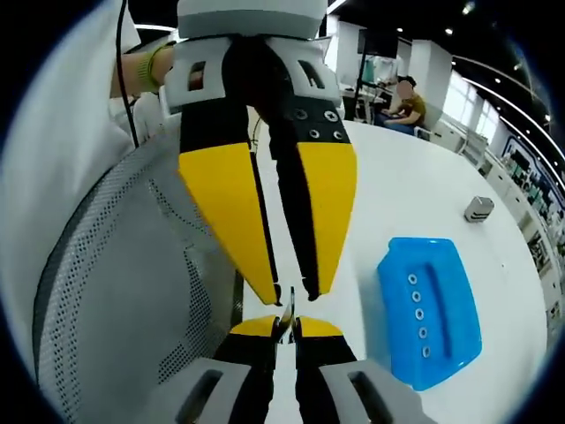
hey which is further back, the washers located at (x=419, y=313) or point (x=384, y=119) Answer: point (x=384, y=119)
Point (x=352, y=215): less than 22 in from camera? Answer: yep
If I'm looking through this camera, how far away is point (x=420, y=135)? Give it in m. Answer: ~1.394 m
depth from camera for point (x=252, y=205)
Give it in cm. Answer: ~6.5 cm
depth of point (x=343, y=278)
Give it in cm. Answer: ~20.6 cm
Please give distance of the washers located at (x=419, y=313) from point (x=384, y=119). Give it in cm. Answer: ~208.7 cm
